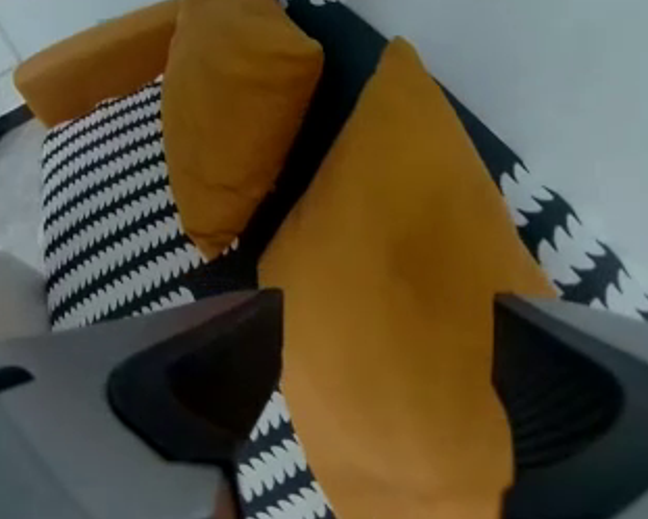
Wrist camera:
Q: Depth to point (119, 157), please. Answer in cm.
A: ~60.5 cm
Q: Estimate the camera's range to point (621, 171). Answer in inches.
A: ~6.5 in
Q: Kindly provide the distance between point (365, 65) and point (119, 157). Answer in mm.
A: ~567 mm
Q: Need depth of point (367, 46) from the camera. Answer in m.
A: ~0.310 m
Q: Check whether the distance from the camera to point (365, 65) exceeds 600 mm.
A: no
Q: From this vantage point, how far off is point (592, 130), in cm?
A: ~16.8 cm
